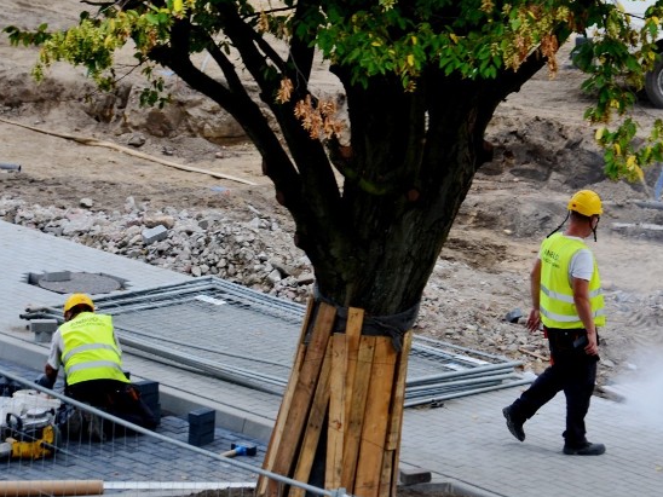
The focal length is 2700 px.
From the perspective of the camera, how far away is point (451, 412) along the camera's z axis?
70.8ft

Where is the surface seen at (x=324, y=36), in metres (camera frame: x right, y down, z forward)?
(-0.03, -1.05, 13.41)

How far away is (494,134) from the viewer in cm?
4194

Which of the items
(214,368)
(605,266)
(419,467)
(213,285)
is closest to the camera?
(419,467)

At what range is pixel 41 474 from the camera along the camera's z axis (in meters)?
17.8

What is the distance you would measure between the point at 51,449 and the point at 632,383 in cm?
784

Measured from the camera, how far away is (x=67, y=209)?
34.5 metres

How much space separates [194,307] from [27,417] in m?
8.24

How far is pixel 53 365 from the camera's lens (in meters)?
19.8

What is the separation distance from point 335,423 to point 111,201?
20.7 m

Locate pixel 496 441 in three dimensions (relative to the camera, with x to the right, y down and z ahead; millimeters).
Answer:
(1235, 1448, 20177)

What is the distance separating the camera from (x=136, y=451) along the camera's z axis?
62.4 feet

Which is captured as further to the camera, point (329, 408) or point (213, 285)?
point (213, 285)

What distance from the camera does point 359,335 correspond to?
15.2 metres

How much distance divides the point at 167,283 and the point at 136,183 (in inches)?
447

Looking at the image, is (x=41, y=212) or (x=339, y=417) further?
(x=41, y=212)

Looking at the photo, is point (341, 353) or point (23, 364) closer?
point (341, 353)

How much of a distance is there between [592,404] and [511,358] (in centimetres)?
309

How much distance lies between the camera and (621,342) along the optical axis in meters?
27.2

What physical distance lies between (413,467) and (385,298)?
3055mm

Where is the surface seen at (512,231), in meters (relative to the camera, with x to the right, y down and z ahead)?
(2.47, -0.23, 36.87)

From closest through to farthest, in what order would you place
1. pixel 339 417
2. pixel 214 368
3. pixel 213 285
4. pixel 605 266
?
pixel 339 417 < pixel 214 368 < pixel 213 285 < pixel 605 266

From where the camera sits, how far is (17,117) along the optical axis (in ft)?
153
